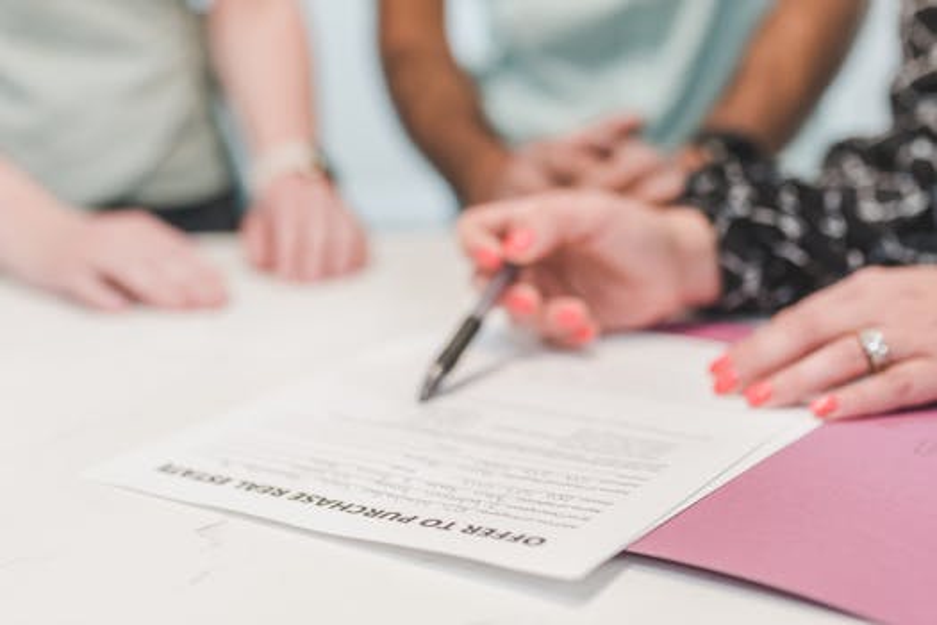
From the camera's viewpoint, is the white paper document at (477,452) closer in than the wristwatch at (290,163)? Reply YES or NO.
YES

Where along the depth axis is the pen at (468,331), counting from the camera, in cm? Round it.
Around 91 centimeters.

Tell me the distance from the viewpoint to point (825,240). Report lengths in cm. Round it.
Roughly 97 centimeters.

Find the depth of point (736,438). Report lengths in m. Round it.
0.80 meters from the camera.

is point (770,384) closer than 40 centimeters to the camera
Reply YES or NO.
NO

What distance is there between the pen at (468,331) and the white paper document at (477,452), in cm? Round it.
About 13 centimeters apart.

